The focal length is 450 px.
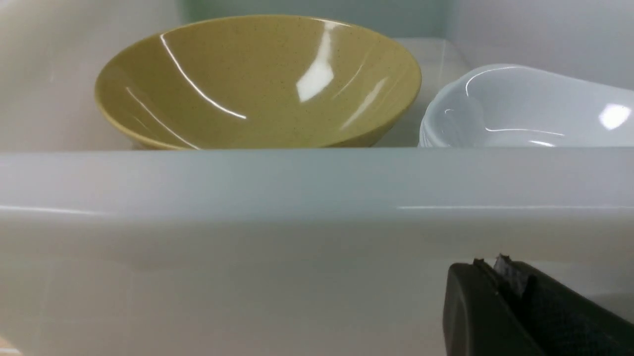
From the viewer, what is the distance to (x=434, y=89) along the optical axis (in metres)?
0.487

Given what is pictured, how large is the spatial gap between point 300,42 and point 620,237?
33.8cm

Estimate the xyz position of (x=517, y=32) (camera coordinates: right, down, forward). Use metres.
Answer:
(0.186, -0.142, 0.421)

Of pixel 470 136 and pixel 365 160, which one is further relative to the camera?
pixel 470 136

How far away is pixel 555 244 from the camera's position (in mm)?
124

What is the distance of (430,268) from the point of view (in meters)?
0.130

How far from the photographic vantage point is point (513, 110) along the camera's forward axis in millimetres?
272

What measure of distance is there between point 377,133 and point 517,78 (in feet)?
0.317

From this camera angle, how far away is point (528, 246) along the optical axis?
0.406 feet

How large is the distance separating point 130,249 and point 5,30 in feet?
0.613

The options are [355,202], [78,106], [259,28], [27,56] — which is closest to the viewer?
[355,202]

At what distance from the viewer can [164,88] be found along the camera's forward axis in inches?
14.02

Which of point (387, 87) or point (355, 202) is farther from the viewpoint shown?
point (387, 87)

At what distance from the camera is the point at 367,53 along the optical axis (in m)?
0.381

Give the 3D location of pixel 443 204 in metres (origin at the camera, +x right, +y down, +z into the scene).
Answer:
(0.033, 0.006, 0.119)

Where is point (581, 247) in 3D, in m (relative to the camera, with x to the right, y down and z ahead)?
(0.073, 0.018, 0.125)

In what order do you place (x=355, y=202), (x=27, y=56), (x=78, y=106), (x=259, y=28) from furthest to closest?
(x=259, y=28)
(x=78, y=106)
(x=27, y=56)
(x=355, y=202)

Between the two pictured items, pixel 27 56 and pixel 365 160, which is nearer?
pixel 365 160

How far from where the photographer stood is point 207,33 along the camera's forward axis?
15.58 inches

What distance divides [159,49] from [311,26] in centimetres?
13.5

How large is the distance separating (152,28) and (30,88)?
0.229 meters

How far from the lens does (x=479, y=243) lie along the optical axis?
123mm

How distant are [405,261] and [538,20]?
349mm
